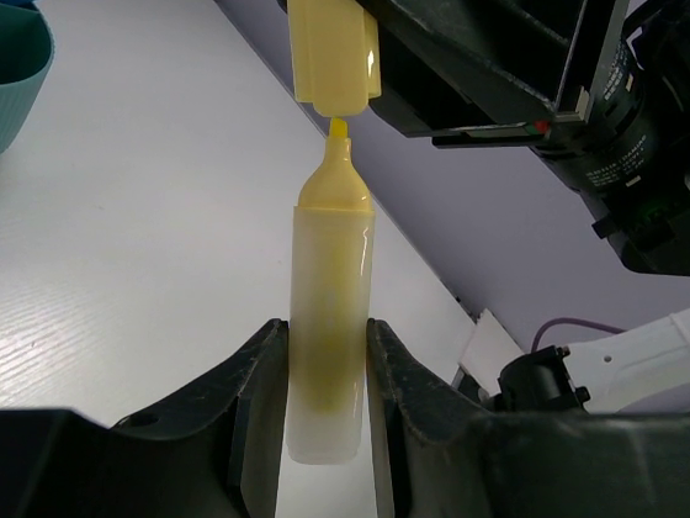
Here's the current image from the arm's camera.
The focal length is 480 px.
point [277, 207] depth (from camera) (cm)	55.8
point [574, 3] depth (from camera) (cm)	15.0
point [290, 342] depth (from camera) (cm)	14.4
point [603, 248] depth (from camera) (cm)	69.3
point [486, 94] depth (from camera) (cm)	14.1
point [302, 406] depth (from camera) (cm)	14.4
